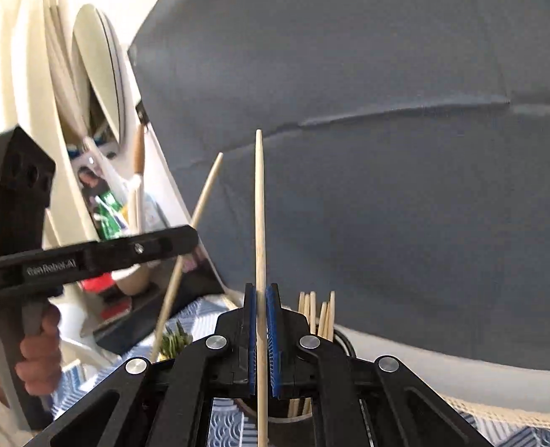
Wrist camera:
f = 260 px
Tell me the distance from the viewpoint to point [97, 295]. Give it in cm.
61.4 centimetres
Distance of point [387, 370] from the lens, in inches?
2.6 inches
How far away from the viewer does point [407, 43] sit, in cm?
14.7 centimetres
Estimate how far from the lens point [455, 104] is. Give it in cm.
14.9 centimetres
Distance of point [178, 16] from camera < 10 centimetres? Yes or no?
No
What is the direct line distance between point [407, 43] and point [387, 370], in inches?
8.5 inches
